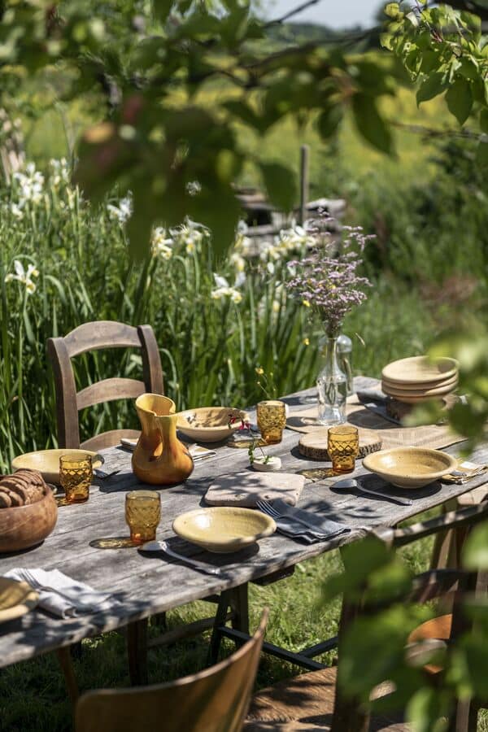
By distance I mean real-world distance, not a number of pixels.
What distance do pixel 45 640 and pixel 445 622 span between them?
1134mm

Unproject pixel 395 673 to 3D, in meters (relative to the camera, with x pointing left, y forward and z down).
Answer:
(-0.16, 1.02, 0.32)

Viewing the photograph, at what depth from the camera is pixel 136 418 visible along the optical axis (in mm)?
4207

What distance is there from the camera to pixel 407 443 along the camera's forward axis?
3004 mm

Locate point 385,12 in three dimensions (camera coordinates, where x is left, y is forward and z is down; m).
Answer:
(-0.40, 2.80, -1.01)

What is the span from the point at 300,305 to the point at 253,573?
2332 millimetres

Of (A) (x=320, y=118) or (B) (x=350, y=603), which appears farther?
(B) (x=350, y=603)

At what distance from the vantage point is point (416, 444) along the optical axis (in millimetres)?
2994

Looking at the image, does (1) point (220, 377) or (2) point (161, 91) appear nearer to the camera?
(2) point (161, 91)

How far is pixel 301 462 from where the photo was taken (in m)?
2.84

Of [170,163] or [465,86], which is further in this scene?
[465,86]

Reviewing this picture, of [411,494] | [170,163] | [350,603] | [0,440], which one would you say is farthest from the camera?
[0,440]

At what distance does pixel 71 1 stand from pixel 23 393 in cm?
279

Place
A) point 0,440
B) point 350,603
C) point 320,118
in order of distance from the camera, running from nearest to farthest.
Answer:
point 320,118, point 350,603, point 0,440

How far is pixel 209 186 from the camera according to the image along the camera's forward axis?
43.6 inches

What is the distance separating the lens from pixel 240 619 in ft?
10.4

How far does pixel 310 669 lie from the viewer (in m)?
2.87

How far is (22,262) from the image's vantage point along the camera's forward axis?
13.6ft

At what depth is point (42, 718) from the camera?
9.63 feet

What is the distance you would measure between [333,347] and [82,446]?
90cm

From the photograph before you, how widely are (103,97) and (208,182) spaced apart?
7.27m

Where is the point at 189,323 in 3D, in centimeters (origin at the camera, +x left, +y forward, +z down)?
(24, 429, -19)

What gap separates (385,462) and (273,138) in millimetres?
18902
